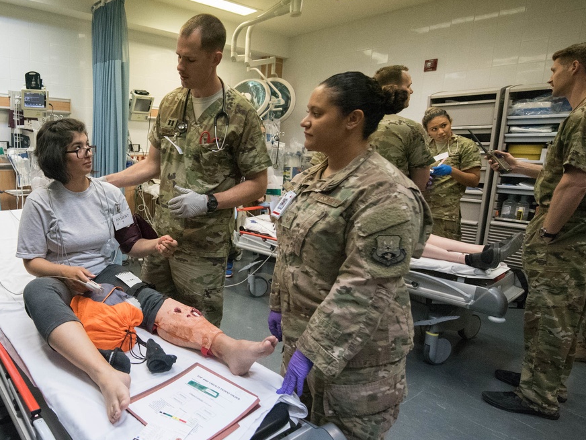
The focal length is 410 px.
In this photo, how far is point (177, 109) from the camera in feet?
6.14

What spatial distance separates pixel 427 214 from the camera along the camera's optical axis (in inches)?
47.6

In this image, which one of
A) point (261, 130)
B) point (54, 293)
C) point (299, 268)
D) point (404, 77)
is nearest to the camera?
point (299, 268)

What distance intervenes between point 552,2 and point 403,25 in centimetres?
159

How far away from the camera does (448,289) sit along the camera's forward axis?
2616mm

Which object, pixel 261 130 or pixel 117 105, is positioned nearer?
pixel 261 130

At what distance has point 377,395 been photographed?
116cm

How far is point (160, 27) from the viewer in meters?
5.01

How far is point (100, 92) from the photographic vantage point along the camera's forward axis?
14.2 feet

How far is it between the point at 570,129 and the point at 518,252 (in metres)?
2.55

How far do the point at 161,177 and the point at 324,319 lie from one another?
1186 millimetres

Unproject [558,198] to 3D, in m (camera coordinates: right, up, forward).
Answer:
(1.28, 0.10, 2.05)

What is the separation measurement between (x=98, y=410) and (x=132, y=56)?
4933mm

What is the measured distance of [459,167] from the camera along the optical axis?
3528mm

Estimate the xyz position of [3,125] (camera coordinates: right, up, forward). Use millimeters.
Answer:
(-2960, 966, 4107)

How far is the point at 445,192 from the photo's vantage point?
3470 mm

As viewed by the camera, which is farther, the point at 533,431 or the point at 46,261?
the point at 533,431

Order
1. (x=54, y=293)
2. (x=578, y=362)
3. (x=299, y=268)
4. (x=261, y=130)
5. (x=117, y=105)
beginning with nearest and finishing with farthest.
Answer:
(x=299, y=268) < (x=54, y=293) < (x=261, y=130) < (x=578, y=362) < (x=117, y=105)

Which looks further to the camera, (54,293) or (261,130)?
(261,130)

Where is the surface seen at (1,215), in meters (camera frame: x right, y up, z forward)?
(-1.84, 0.03, 2.54)

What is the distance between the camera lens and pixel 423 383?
2.54 m

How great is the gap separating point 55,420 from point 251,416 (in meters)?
0.63

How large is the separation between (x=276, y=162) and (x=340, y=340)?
457cm
